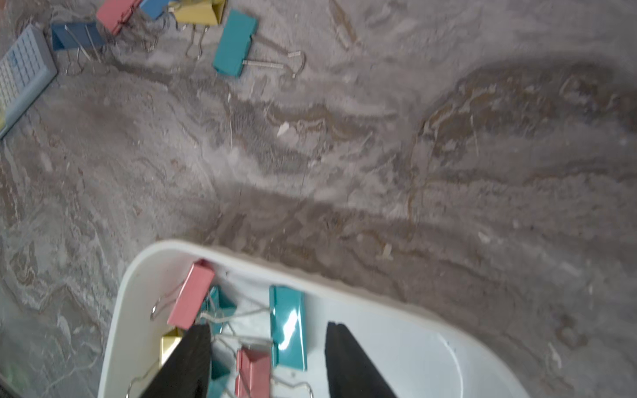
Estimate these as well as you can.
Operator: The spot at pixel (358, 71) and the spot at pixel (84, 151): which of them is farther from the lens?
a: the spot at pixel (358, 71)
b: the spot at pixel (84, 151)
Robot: b
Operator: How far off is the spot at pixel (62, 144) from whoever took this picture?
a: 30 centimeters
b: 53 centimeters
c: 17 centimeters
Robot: a
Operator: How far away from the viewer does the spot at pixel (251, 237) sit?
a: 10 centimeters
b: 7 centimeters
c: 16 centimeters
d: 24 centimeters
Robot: d
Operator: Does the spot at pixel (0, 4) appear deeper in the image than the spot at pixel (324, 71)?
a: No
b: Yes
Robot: b
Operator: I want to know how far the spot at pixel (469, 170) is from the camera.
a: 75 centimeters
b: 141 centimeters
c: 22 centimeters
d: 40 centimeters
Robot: c
